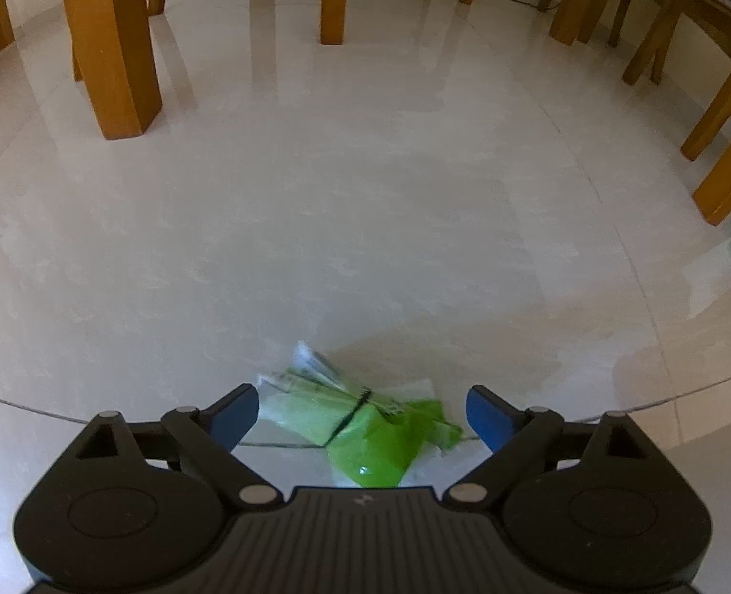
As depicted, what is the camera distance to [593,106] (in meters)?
0.445

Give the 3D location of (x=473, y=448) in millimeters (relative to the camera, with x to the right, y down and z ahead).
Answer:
(61, 85, 179)

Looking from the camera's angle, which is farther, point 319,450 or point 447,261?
point 447,261

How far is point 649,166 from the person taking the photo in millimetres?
386

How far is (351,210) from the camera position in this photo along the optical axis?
0.249 m

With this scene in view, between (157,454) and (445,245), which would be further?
(445,245)

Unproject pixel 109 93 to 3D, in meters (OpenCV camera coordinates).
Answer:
(-0.225, -0.180, 0.210)

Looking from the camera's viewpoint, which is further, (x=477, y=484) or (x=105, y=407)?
(x=105, y=407)

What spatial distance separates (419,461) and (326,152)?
241mm

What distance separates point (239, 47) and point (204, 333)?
425mm

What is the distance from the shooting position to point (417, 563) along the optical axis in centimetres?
4.1

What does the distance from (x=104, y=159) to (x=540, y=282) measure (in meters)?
0.403

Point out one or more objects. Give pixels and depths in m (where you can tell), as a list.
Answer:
- pale tiled floor [367, 222]: 0.245 m
- crumpled green wrapper [367, 432]

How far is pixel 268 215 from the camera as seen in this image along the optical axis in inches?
9.38

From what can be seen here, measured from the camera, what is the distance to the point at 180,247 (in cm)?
21.8

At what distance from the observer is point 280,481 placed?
0.160 meters

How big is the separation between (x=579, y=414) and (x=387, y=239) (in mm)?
179

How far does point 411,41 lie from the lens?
1.431 feet
